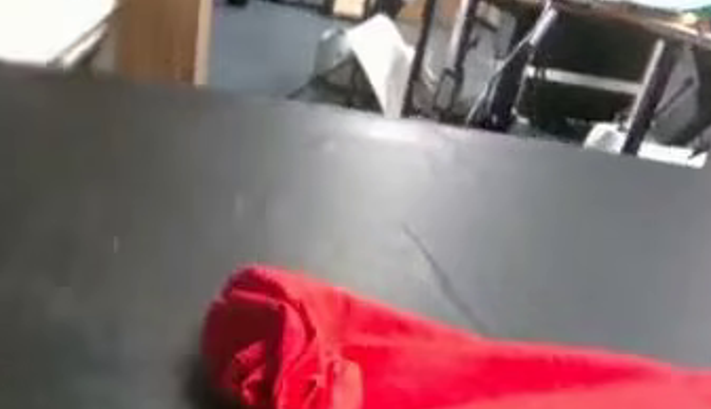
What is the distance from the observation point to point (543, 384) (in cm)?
25.1

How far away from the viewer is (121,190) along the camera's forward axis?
37.3cm

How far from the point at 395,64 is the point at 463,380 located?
322.3 centimetres

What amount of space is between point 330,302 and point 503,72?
6.912ft

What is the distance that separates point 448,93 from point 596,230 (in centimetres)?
195.2

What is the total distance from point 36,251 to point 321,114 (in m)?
0.31

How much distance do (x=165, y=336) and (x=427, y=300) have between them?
0.428ft

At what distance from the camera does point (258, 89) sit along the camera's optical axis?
3617 mm

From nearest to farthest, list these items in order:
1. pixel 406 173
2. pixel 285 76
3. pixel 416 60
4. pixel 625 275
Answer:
pixel 625 275, pixel 406 173, pixel 416 60, pixel 285 76

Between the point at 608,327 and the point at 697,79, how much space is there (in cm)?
297.6

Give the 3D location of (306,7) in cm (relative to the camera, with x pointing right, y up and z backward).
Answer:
(-43.6, 167.2, -610.2)

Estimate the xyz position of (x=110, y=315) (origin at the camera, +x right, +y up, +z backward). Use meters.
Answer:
(-0.099, -0.044, -0.267)

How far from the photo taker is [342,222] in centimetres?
39.5

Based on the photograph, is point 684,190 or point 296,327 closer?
point 296,327

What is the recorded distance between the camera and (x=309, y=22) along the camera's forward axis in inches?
217.17

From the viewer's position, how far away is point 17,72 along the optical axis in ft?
1.72

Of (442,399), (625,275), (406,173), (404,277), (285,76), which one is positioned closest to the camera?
(442,399)

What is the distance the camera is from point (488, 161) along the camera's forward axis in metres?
0.55

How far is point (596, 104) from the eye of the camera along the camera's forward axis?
397.2 cm

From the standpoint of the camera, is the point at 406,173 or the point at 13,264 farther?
the point at 406,173

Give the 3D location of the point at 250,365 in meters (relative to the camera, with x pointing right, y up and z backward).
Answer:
(-0.039, -0.059, -0.247)

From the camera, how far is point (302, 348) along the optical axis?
0.24 metres

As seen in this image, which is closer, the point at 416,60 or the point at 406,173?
the point at 406,173
